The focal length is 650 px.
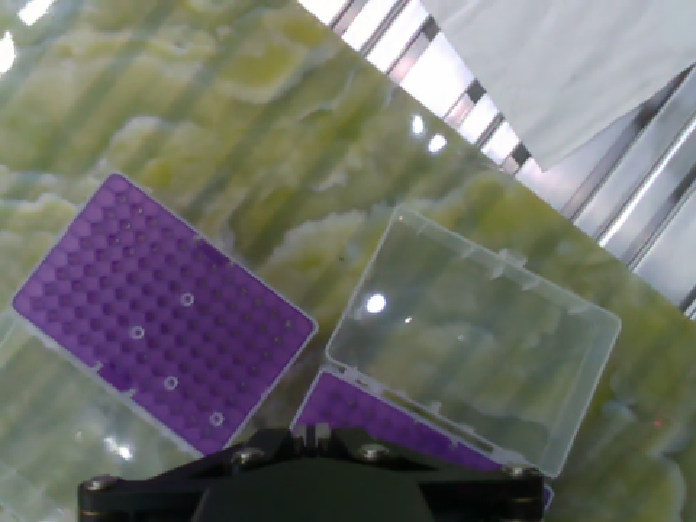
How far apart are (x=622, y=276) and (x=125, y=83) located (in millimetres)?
287

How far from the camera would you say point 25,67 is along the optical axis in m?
0.347

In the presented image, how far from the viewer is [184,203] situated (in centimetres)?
35.0

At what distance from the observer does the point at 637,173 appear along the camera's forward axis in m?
0.361

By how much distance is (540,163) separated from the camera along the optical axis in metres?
0.359

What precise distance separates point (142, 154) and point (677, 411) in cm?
31.8

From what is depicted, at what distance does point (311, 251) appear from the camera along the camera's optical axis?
0.352m

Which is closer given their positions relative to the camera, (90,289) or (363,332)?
(90,289)

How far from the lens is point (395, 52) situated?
35.6 cm

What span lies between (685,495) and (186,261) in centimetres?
28.9

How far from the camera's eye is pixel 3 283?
0.346m

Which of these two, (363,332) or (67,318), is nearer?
(67,318)

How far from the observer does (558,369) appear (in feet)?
1.168

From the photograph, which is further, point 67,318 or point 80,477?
point 80,477

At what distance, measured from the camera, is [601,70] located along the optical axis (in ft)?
1.182

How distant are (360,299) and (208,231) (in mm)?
90

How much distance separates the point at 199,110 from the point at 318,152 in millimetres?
68

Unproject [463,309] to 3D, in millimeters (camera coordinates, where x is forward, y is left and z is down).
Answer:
(354, -62, 26)

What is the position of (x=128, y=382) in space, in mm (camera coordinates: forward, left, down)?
(303, 102, 56)

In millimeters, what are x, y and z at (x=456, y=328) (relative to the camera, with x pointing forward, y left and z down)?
(354, -58, 36)

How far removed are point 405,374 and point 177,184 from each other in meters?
0.159
